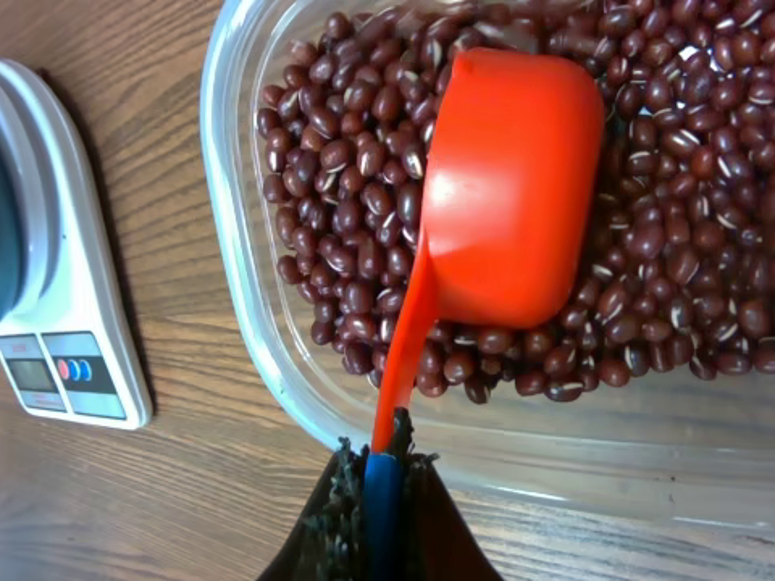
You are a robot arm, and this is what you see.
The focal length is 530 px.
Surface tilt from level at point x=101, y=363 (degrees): 6
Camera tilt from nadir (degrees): 36
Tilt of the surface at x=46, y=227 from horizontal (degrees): 86
